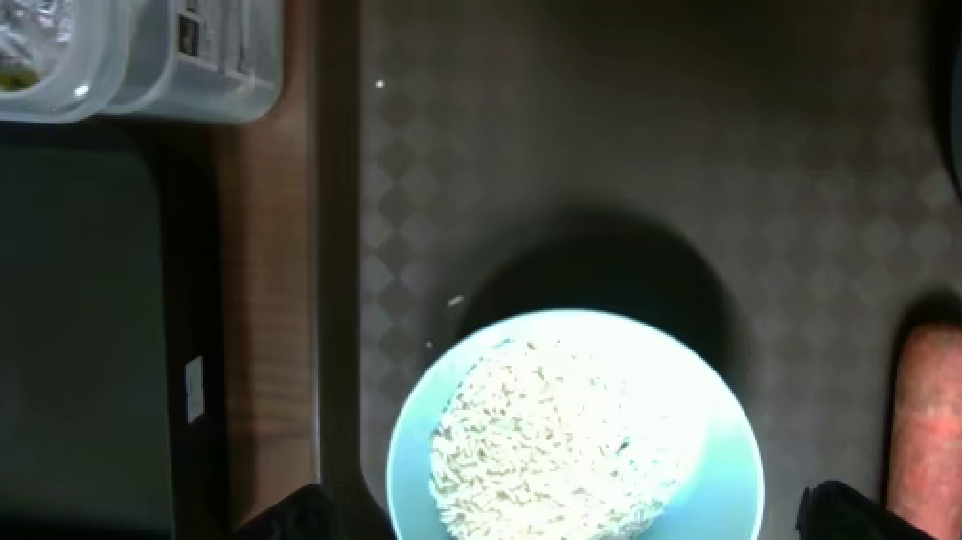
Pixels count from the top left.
Would a gripper nudging the carrot straight to the image's closest side edge push it left or right? right
Would tapping the carrot from the left move it closer to the middle of the image? no
